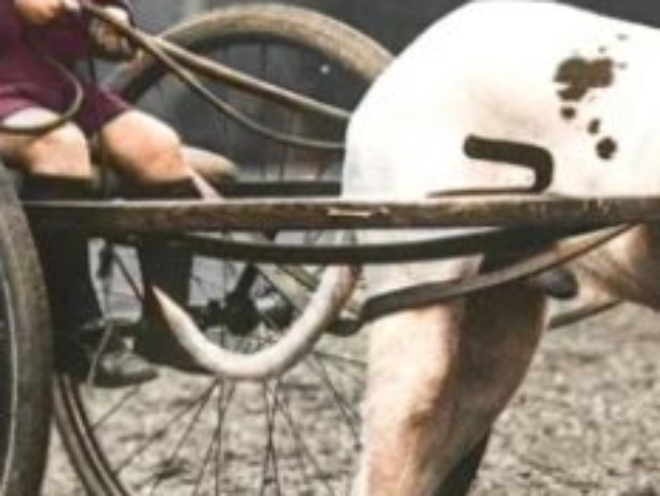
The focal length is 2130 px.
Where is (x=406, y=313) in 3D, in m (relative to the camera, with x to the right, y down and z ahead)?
(0.13, 0.11, 3.65)

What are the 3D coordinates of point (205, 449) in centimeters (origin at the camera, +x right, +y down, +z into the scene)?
(-36, 57, 611)

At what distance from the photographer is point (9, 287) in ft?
11.1

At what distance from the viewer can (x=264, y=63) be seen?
4.44 meters

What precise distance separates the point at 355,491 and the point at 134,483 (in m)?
1.99

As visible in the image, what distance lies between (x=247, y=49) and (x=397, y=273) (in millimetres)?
1000

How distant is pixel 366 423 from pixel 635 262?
1.89 ft

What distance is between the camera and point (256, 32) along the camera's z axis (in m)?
4.37

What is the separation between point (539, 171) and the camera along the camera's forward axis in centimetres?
344

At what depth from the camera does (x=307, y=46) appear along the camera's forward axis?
14.0 feet

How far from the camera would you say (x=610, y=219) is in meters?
3.13

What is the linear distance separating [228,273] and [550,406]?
7.80 feet

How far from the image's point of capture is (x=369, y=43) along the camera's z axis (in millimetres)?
4217

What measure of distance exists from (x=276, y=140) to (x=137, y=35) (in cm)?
36

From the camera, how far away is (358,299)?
180 inches

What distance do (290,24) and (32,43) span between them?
65 centimetres

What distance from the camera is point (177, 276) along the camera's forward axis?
13.3 ft

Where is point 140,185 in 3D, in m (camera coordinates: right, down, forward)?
(-0.35, -0.12, 3.97)
